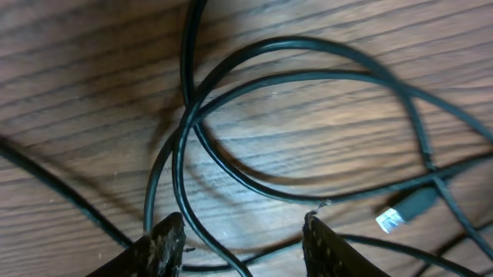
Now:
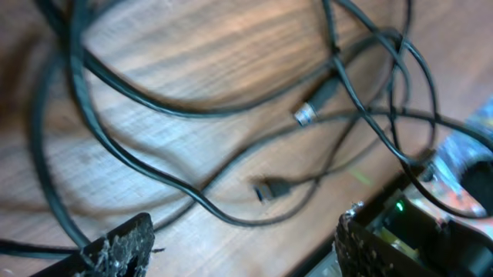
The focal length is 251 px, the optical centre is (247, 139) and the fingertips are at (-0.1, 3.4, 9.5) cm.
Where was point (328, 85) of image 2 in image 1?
[423, 193]
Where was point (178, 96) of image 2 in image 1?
[260, 168]
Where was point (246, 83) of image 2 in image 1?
[331, 171]
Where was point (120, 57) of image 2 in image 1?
[228, 127]
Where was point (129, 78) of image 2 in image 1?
[223, 145]
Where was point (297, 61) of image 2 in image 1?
[390, 162]
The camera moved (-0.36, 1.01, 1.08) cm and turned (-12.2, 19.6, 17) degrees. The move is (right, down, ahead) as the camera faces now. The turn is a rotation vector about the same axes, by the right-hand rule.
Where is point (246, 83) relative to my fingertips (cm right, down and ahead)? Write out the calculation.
Same point in image 1: (331, 171)
Lens distortion: small
With the camera's turn undone = (331, 171) rotated by (12.2, -19.6, -17) degrees = (241, 105)
Shift in y = 105 - 83 = 22 px
Pixels from centre = 105 - 139 = -34 px
Depth = (focal length × move down - pixels from centre × move ahead) / shift = (251 × 1.01 - (-34) × 1.08) / 22 = (253.51 - (-36.72)) / 22 = 290.23 / 22 = 13.2 cm
Right of the camera = (x - centre x) × depth / focal length = (246 - 247) × 13.2 / 251 = -0.1 cm
Down from the camera = (y - centre y) × depth / focal length = (83 - 139) × 13.2 / 251 = -2.9 cm
From the fingertips = (right, down, depth) - fingertips = (-0.1, -2.9, 13.2) - (-0.1, 3.4, 9.5) = (0.0, -6.3, 3.7) cm
Is that point where the fingertips would close? no
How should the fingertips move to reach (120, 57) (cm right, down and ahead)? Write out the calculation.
Same point in image 1: (228, 127)
Lens distortion: small
With the camera's turn undone = (228, 127) rotated by (12.2, -19.6, -17) degrees = (123, 89)
Shift in y = 89 - 57 = 32 px
Pixels from centre = 89 - 139 = -50 px
Depth = (focal length × move down - pixels from centre × move ahead) / shift = (251 × 1.01 - (-50) × 1.08) / 32 = (253.51 - (-54)) / 32 = 307.51 / 32 = 9.6 cm
Right of the camera = (x - centre x) × depth / focal length = (120 - 247) × 9.6 / 251 = -4.9 cm
Down from the camera = (y - centre y) × depth / focal length = (57 - 139) × 9.6 / 251 = -3.1 cm
From the fingertips = (right, down, depth) - fingertips = (-4.9, -3.1, 9.6) - (-0.1, 3.4, 9.5) = (-4.8, -6.5, 0.1) cm
Is that point where the fingertips would close? no
